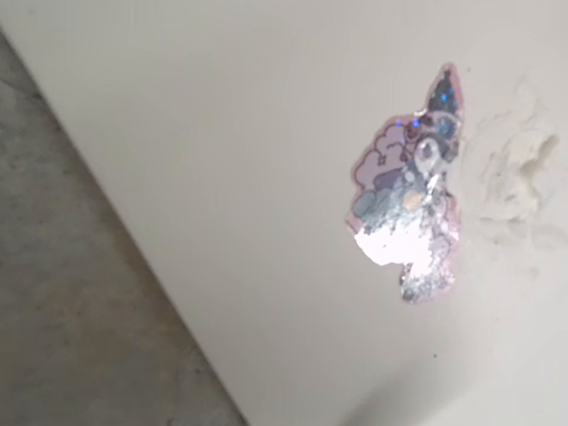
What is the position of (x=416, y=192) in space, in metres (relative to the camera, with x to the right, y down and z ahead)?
(0.025, -0.003, 0.106)

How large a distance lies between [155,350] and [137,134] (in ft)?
0.108

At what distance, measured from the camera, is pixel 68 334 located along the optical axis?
3.74 inches

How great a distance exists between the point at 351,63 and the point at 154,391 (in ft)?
0.199

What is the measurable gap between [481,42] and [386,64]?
0.020 metres

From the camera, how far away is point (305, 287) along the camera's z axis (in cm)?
10.4

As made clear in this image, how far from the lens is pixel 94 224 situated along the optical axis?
0.305 feet

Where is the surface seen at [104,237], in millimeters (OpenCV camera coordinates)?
(-26, 4, 93)

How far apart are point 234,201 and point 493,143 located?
0.170 ft

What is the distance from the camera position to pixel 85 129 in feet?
0.294

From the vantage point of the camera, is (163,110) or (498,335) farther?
(498,335)

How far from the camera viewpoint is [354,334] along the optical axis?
109 millimetres

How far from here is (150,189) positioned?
0.307ft

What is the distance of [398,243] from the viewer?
107 mm

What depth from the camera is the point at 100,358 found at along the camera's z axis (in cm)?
9.7

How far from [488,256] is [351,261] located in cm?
3.1

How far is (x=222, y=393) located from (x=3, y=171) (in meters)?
0.047

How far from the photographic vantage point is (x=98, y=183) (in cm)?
9.2

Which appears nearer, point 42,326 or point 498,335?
point 42,326

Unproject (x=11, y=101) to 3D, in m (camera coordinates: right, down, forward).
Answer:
(-0.036, -0.014, 0.087)
